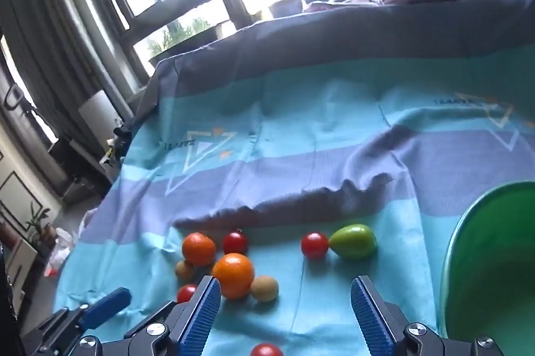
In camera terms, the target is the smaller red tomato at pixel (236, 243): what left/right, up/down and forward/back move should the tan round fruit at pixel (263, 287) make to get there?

3.5 cm left, 3.5 cm up and 5.5 cm forward

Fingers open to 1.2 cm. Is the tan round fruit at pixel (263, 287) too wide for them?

yes

